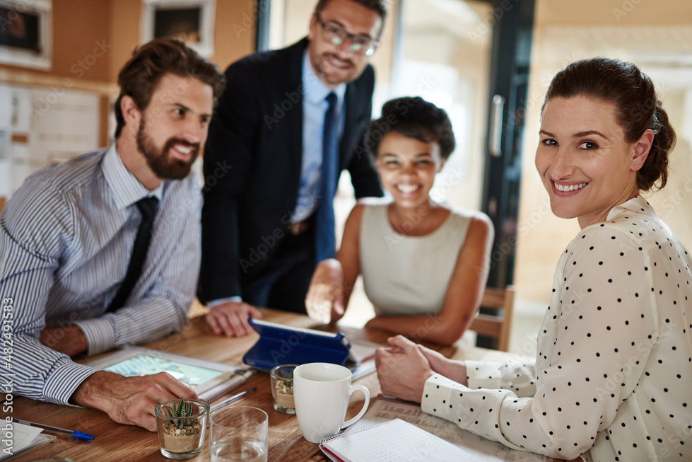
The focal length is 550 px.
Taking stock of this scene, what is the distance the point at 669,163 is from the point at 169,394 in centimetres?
110

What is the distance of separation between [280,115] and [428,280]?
876mm

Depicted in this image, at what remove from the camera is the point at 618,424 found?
37.2 inches

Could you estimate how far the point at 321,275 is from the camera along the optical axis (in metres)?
1.82

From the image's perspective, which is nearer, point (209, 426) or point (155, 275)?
point (209, 426)

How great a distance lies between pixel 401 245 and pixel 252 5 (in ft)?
6.45

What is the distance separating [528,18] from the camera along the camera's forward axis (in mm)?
2916

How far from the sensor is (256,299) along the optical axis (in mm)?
2432

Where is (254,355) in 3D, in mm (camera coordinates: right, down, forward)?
(-212, 289, 1282)

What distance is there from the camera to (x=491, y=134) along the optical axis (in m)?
3.02

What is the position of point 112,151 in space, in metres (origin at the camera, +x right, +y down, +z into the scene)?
(-0.67, -0.23, 1.59)

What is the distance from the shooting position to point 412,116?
1896 mm

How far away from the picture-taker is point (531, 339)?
10.4 feet

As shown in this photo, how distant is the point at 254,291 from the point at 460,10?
191cm

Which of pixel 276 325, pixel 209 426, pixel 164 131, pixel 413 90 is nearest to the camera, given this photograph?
pixel 209 426

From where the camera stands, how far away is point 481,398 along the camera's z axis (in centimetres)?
102

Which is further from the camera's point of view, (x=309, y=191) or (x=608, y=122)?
(x=309, y=191)

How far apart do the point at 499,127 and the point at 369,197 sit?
0.95 m

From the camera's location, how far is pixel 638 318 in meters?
0.88

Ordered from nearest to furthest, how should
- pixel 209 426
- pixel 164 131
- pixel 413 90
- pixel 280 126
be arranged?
pixel 209 426 < pixel 164 131 < pixel 280 126 < pixel 413 90

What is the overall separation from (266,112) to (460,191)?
4.70ft

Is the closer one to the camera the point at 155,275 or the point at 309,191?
the point at 155,275

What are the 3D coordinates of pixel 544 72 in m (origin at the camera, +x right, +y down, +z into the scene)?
(1.06, -0.84, 2.93)
